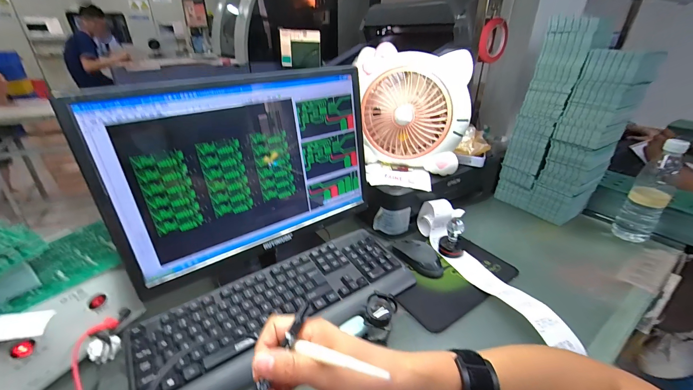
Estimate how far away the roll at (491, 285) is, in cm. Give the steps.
Opposite edges: (425, 201), (557, 347)
Physical size ≈ 36.7 cm
Apparent size = √((557 - 425)² + (347 - 201)²) = 197 px
Focal length ≈ 300 px
Depth = focal length × physical size / apparent size = 300 × 36.7 / 197 = 55.9 cm
